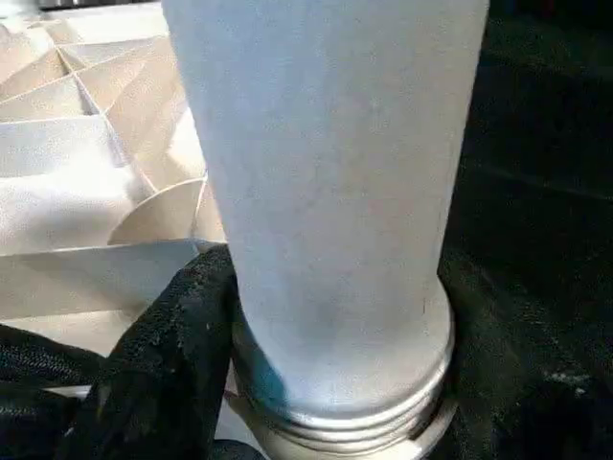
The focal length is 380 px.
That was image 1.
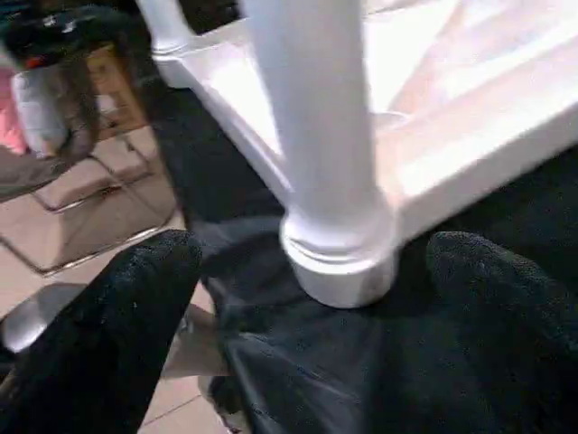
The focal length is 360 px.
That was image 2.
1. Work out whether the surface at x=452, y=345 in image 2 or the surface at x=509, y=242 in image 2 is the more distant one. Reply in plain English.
Comparing the surface at x=452, y=345 in image 2 with the surface at x=509, y=242 in image 2, the object at greater depth is the surface at x=509, y=242 in image 2.
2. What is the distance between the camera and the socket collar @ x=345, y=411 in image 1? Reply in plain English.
The socket collar @ x=345, y=411 in image 1 is at a depth of 74 millimeters.
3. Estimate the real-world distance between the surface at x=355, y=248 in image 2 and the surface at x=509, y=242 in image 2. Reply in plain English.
The direct distance between the surface at x=355, y=248 in image 2 and the surface at x=509, y=242 in image 2 works out to 93 millimeters.
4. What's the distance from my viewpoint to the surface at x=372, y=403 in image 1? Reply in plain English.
The range from the camera to the surface at x=372, y=403 in image 1 is 74 millimeters.
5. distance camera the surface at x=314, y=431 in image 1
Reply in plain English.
In camera coordinates, the surface at x=314, y=431 in image 1 has a depth of 76 millimeters.
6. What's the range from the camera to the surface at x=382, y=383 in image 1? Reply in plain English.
Seen from the camera, the surface at x=382, y=383 in image 1 lies at a depth of 73 millimeters.
